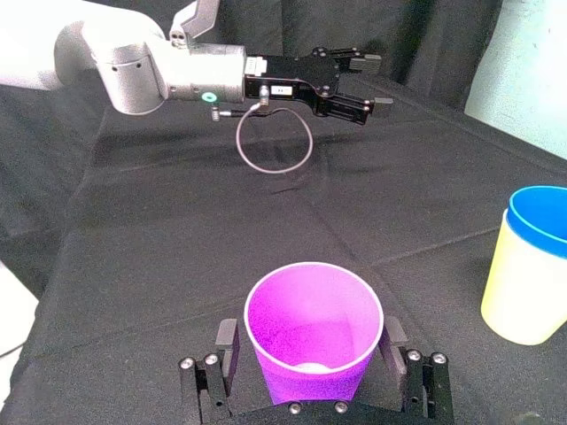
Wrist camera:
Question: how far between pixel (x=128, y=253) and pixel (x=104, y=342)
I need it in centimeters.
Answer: Looks like 9.5 cm.

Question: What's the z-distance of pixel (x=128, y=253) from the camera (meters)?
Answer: Approximately 0.320 m.

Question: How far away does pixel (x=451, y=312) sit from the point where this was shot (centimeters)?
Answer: 25.9 cm, roughly.

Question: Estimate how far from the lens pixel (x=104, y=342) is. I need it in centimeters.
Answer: I'd estimate 24.4 cm.

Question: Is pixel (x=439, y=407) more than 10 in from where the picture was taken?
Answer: no

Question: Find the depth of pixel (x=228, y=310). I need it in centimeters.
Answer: 26.5 cm from the camera.

